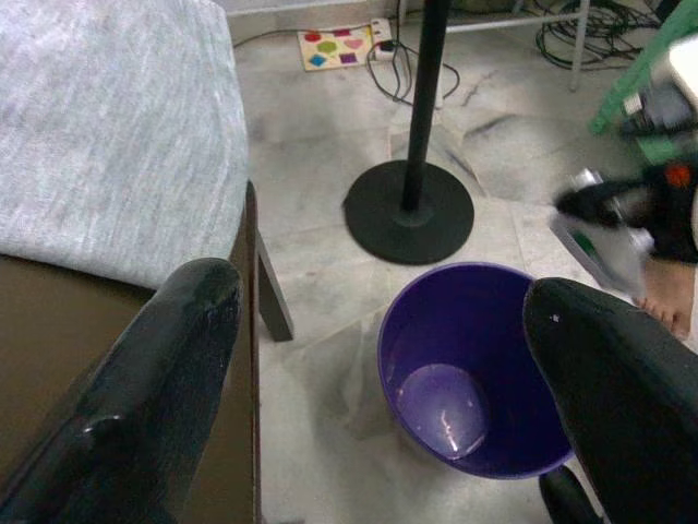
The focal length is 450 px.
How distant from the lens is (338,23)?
4.328ft

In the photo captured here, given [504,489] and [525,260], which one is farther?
[525,260]

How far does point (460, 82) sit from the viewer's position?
47.38 inches

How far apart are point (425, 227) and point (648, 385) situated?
2.956ft

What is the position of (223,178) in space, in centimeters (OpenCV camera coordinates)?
(-6.2, -4.2, 21.5)

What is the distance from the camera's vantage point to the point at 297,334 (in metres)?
0.857

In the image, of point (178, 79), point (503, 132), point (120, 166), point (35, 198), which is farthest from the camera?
point (503, 132)

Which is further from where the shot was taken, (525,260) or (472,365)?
(525,260)

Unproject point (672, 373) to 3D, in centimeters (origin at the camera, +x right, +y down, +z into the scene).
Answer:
(4.5, 1.5, 6.2)

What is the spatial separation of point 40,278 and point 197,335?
0.367 ft

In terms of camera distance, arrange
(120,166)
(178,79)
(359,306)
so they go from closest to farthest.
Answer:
(120,166)
(178,79)
(359,306)

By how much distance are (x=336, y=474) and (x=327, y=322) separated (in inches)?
10.66

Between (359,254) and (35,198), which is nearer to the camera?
(35,198)

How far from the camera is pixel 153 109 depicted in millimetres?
191

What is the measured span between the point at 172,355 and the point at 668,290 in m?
1.021

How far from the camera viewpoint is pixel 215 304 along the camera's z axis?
0.271 feet

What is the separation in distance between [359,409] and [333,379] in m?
0.073

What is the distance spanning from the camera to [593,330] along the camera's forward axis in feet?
0.248

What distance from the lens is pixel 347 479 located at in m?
0.736

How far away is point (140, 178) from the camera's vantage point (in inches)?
7.11

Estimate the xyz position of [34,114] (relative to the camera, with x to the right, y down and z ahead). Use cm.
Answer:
(-11.0, -5.2, 15.2)

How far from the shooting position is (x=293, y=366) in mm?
827
